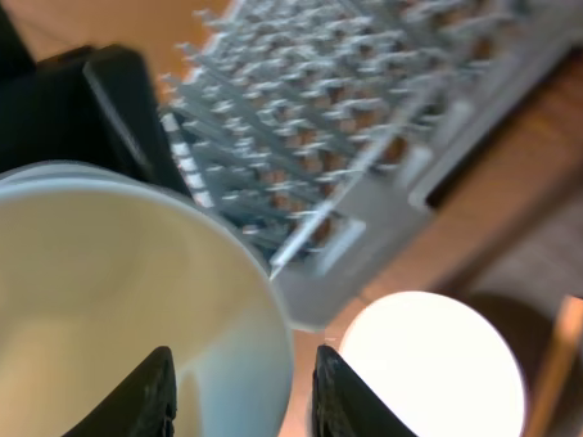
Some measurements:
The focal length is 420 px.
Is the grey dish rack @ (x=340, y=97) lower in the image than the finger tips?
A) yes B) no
B)
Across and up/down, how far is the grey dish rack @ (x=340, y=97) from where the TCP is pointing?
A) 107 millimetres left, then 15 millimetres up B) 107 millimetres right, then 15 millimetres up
B)
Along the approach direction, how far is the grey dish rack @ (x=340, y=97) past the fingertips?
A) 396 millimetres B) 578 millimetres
A)
